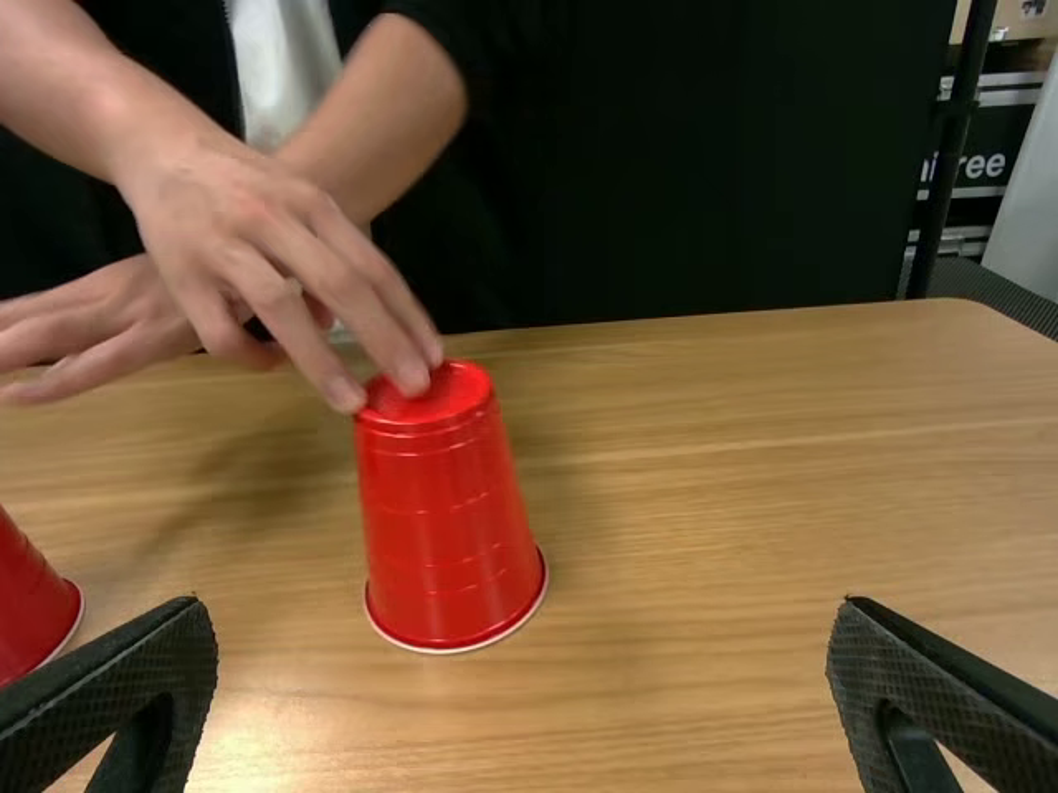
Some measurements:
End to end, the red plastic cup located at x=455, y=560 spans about 128 mm.
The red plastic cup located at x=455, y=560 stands 117 mm high.
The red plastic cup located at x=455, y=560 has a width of 72 mm.
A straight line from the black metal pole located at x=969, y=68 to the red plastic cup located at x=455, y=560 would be 1184 mm long.
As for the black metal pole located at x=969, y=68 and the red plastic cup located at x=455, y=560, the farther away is the black metal pole.
